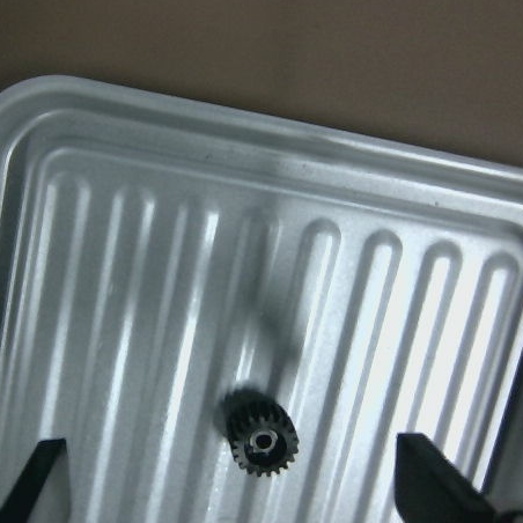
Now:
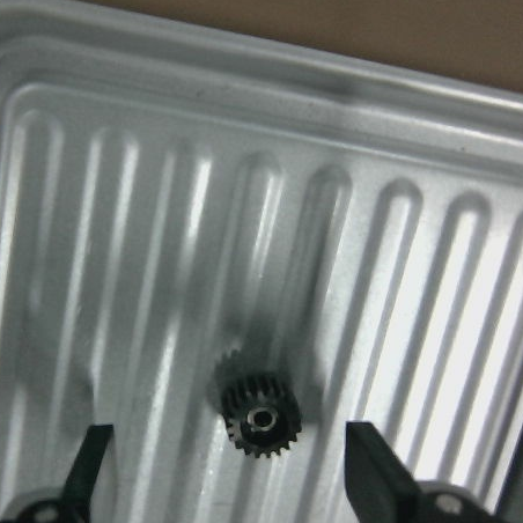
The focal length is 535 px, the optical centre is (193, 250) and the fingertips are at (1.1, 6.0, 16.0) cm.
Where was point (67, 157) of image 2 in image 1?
[93, 212]
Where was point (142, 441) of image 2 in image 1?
[155, 461]
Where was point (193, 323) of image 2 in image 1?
[201, 356]
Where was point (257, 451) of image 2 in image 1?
[259, 471]
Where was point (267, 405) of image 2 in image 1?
[268, 429]
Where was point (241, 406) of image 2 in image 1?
[244, 430]
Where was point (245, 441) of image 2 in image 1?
[248, 461]
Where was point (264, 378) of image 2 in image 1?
[265, 405]
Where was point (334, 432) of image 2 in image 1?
[327, 452]
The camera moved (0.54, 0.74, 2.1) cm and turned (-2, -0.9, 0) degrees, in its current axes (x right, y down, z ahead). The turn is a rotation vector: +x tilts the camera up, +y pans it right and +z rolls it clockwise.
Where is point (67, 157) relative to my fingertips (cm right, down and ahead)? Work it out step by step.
In image 1: (93, 212)
Lens distortion: small
Without the rotation = (93, 212) rotated by (2, 0.9, 0) degrees = (101, 193)
Shift in y = 193 - 157 = 36 px
Pixels from centre = 193 - 250 = -57 px
Depth = (focal length * move down - pixels from centre * move ahead) / shift = (535 * 0.74 - (-57) * 2.1) / 36 = (395.9 - (-119.7)) / 36 = 515.6 / 36 = 14.3 cm
Right of the camera = (x - centre x) * depth / focal length = (67 - 193) * 14.3 / 535 = -3.4 cm
Down from the camera = (y - centre y) * depth / focal length = (157 - 250) * 14.3 / 535 = -2.5 cm
Offset = (right, down, depth) - fingertips = (-3.4, -2.5, 14.3) - (1.1, 6.0, 16.0) = (-4.5, -8.5, -1.7) cm
Would the fingertips close on that exact spot? no
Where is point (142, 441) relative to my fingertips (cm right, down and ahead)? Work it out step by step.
In image 1: (155, 461)
Lens distortion: small
Without the rotation = (155, 461) rotated by (2, 0.9, 0) degrees = (164, 440)
Shift in x = 164 - 142 = 22 px
Pixels from centre = 164 - 193 = -29 px
Depth = (focal length * move right - pixels from centre * move ahead) / shift = (535 * 0.54 - (-29) * 2.1) / 22 = (288.9 - (-60.9)) / 22 = 349.8 / 22 = 15.9 cm
Right of the camera = (x - centre x) * depth / focal length = (142 - 193) * 15.9 / 535 = -1.5 cm
Down from the camera = (y - centre y) * depth / focal length = (441 - 250) * 15.9 / 535 = 5.7 cm
Offset = (right, down, depth) - fingertips = (-1.5, 5.7, 15.9) - (1.1, 6.0, 16.0) = (-2.6, -0.3, -0.1) cm
Would the fingertips close on that exact spot? maybe
